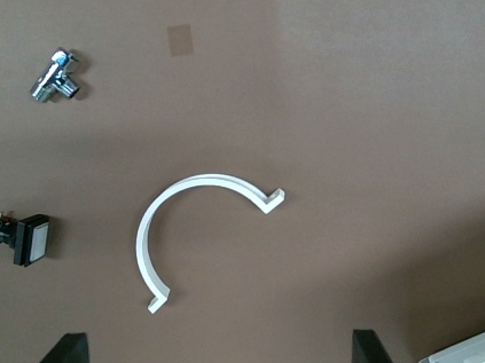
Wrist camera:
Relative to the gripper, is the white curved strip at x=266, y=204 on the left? no
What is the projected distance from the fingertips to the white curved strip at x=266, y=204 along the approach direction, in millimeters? 305 millimeters
